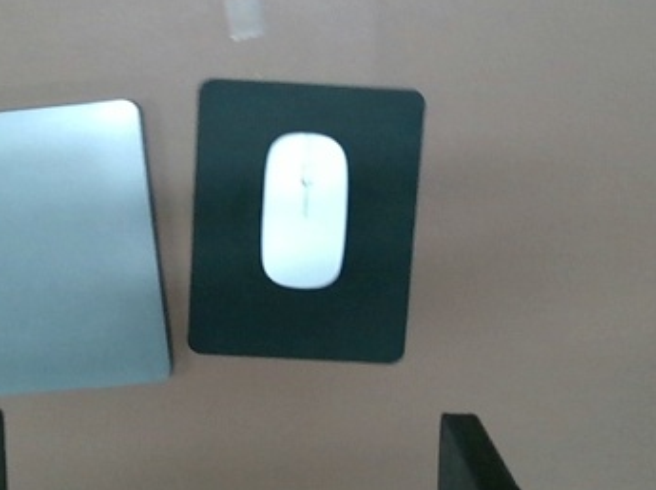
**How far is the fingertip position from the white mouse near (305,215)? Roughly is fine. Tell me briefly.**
Measured at the fingertips, my distance to the white mouse near (305,215) is 38cm.

